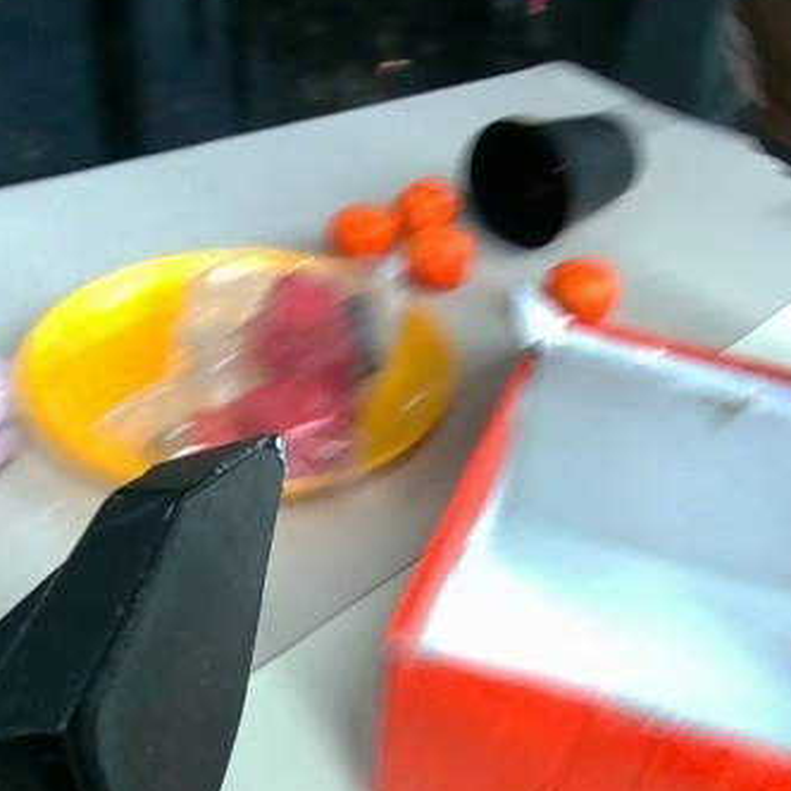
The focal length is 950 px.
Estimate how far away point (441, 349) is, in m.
0.46
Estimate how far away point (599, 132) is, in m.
0.58
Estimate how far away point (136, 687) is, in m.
0.07
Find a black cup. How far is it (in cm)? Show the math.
Pixel: (520, 196)
Endpoints: (470, 186), (632, 177)
Span in pixels = sqrt((632 - 470)**2 + (186 - 177)**2) = 162 px
Real span ~ 10.5 cm
Distance = focal length * real span / span in pixels = 950 * 10.5 / 162 = 61.6 cm
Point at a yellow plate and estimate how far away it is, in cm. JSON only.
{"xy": [98, 349], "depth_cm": 43.8}
